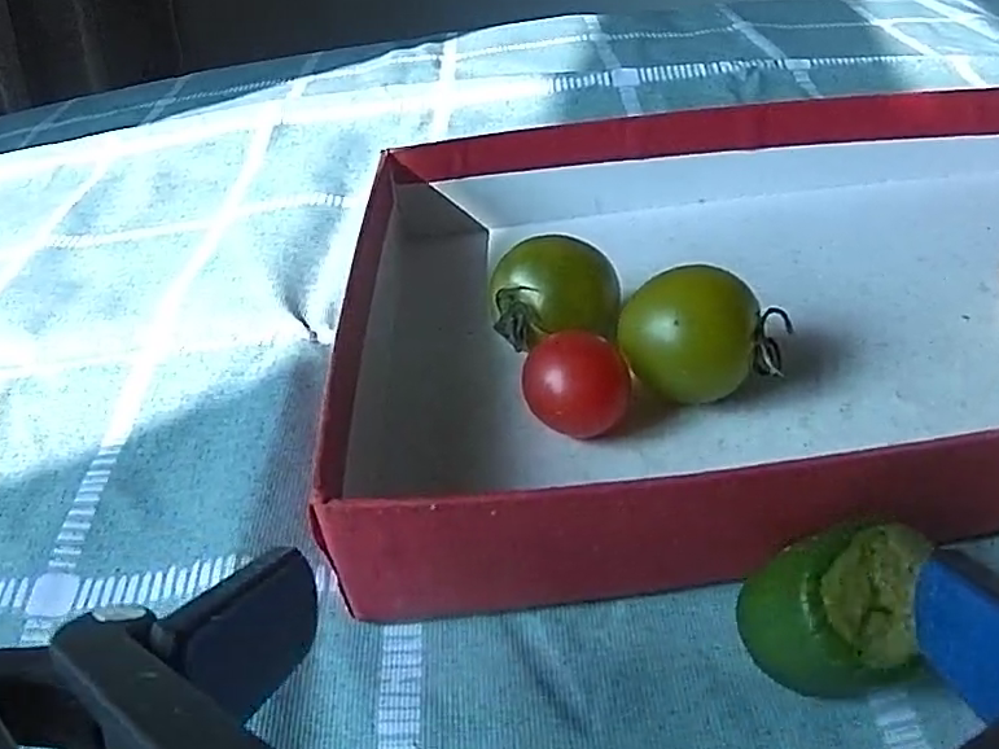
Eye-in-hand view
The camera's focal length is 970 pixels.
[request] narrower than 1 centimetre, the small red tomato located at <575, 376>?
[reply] No.
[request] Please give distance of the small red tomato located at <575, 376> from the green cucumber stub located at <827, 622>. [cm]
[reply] 9.3
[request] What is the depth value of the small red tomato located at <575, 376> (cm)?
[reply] 22.6
